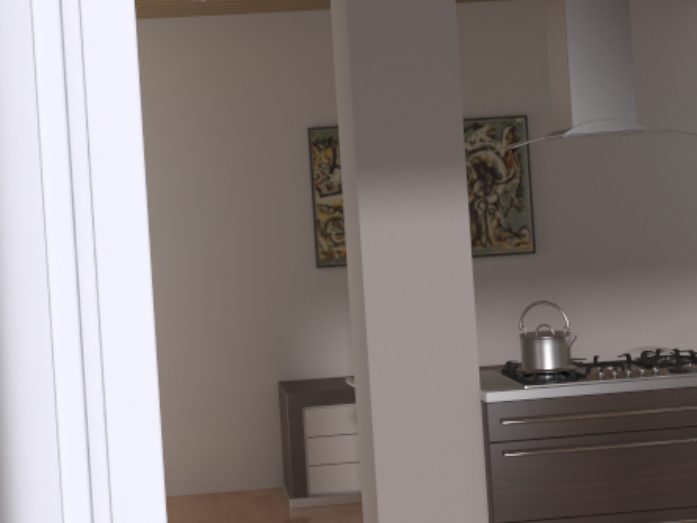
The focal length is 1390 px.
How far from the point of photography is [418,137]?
5.01 meters

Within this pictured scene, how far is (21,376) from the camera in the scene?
1463 mm

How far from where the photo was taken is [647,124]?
8176mm

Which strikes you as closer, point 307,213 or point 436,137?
point 436,137

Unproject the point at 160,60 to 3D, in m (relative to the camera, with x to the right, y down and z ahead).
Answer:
(-1.06, -1.14, 7.77)

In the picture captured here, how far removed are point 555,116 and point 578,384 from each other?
1039 mm

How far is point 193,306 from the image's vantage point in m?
7.85

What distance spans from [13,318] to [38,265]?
62 mm

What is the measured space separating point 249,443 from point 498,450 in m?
3.13

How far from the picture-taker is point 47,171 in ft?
4.79

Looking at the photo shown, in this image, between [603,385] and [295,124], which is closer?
[603,385]

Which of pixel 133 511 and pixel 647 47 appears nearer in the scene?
pixel 133 511

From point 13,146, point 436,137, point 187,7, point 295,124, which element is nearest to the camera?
point 13,146

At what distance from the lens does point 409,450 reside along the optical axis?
5.05 metres

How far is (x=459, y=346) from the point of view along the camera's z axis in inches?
199

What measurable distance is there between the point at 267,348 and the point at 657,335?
2.28 meters

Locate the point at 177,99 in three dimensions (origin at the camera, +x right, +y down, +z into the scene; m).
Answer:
(-0.97, -0.92, 7.79)

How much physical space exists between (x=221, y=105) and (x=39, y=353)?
6451mm

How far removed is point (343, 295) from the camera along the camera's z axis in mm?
7967

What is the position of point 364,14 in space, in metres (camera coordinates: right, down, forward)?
(0.06, -0.89, 4.96)

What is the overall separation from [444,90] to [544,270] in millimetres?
3275

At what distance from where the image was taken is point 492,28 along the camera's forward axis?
26.3 ft

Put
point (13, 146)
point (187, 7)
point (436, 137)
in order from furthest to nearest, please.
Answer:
point (187, 7)
point (436, 137)
point (13, 146)
